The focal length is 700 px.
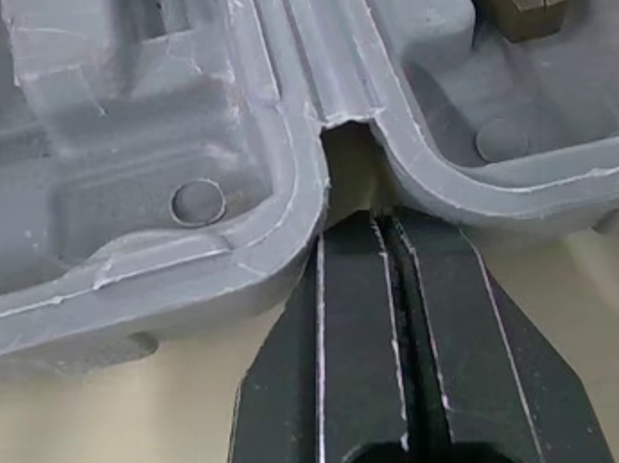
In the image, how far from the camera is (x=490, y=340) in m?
0.070

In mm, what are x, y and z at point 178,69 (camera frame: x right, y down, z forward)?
(-20, -25, 108)

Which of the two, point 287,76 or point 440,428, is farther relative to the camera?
point 287,76

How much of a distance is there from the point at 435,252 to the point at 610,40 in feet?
0.162

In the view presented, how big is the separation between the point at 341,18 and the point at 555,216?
0.042 metres

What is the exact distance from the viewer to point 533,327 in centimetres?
7.3

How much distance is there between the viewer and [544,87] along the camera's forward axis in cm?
10.3

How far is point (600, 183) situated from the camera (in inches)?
3.43

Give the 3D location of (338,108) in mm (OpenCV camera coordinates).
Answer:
(4, -17, 94)

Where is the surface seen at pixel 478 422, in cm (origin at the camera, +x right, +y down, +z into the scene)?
(1.4, 1.6, 6.1)

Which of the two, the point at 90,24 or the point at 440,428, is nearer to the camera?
the point at 440,428

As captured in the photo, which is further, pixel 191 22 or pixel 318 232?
pixel 191 22

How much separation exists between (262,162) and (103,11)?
39 millimetres

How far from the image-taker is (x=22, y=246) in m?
0.102

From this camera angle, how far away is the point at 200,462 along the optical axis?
0.318ft

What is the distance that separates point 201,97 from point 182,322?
37mm

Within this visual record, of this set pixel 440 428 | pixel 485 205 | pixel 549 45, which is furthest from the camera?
pixel 549 45

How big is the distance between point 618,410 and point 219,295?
0.056 metres

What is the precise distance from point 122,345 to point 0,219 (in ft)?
0.097

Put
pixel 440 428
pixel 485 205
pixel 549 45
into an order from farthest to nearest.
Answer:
1. pixel 549 45
2. pixel 485 205
3. pixel 440 428

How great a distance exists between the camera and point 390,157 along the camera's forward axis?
0.090 m

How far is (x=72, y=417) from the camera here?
10.0 centimetres

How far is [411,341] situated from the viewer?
7.3cm
